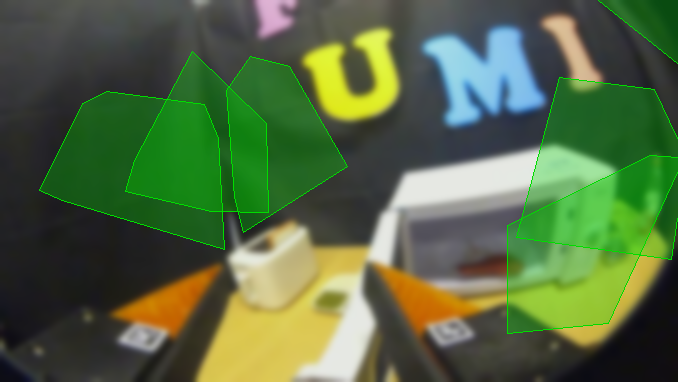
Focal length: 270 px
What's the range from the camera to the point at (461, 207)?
Around 35.8cm.
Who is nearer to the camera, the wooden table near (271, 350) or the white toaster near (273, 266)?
The wooden table, by the look of it.
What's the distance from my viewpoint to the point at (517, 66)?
That's 59.6cm.
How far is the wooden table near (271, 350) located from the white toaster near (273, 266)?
roughly 19.8cm
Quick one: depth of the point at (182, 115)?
It's roughly 79.8cm from the lens.
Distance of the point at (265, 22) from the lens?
It's about 81.8cm away.
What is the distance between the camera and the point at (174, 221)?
The depth is 75.6cm.
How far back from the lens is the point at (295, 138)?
87.6cm or so.
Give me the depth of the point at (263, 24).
The camera is 82.1cm from the point at (263, 24).
